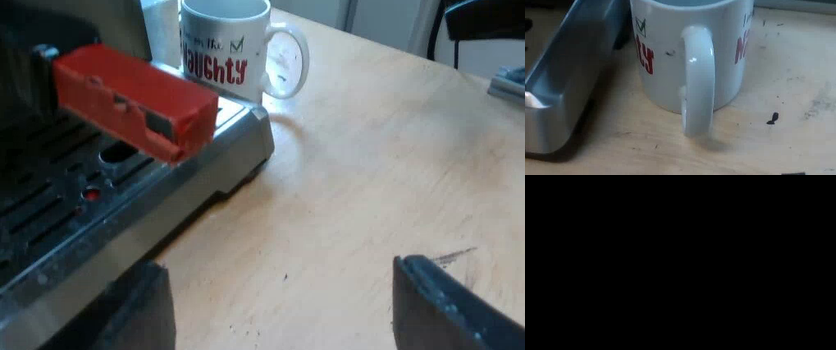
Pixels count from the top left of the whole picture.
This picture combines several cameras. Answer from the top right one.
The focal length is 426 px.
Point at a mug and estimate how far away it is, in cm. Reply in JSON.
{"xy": [692, 27], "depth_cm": 25.1}
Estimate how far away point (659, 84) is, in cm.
30.0
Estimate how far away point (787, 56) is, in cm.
34.7
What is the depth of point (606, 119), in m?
0.316
